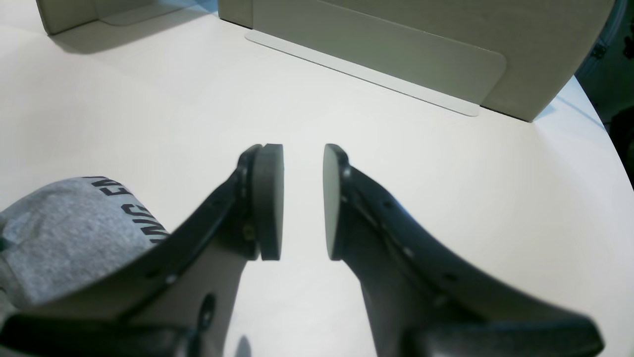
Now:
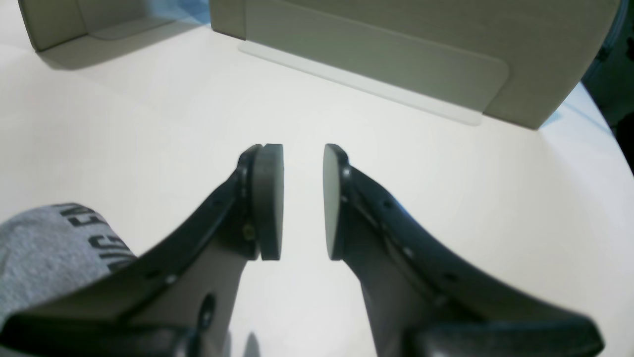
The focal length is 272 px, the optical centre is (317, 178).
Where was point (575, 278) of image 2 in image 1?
[562, 255]
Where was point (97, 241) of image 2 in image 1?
[129, 208]
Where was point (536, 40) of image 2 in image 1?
[533, 35]
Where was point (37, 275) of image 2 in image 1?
[78, 235]
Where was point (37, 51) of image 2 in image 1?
[50, 35]
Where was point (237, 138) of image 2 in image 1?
[248, 122]
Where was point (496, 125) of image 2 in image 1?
[492, 116]
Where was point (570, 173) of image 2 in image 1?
[561, 163]
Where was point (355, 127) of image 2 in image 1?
[359, 115]
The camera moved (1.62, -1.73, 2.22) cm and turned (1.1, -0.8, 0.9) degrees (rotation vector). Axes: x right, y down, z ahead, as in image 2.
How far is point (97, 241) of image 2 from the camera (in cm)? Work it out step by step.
In image 1: (129, 208)
Lens distortion: small
Corrected for the turn = (129, 208) rotated by (-1.1, 0.8, -0.9) degrees = (135, 216)
Parallax in x = 135 − 97 = 38 px
Pixels from centre = 135 − 317 = -182 px
Depth = (focal length × move right − pixels from centre × move ahead) ÷ parallax = (272 × 1.62 − (-182) × 2.22) ÷ 38 = (440.64 − (-404.04)) ÷ 38 = 844.68 ÷ 38 = 22.2 cm
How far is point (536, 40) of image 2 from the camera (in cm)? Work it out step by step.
In image 1: (533, 35)
Lens distortion: small
Corrected for the turn = (533, 35) rotated by (-1.1, 0.8, -0.9) degrees = (535, 37)
Parallax in y = 37 − 40 = -3 px, too small to triangulate
Depth by eye ≈ 41.8 cm
